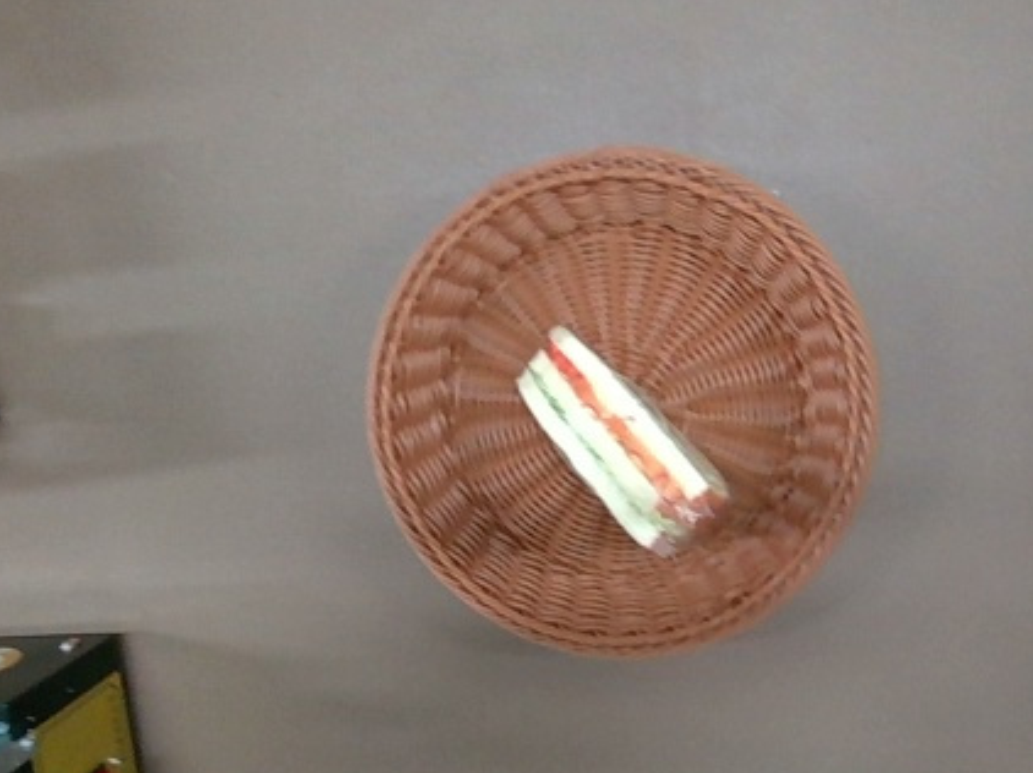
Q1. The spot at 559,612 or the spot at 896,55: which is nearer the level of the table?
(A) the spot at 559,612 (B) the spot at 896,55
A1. B

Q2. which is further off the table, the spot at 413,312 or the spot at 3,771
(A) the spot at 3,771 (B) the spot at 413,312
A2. A

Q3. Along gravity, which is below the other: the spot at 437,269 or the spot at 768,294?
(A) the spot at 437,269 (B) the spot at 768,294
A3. B

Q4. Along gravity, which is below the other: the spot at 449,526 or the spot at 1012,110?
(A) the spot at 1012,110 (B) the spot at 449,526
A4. A

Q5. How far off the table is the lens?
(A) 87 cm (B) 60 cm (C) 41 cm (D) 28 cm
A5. B

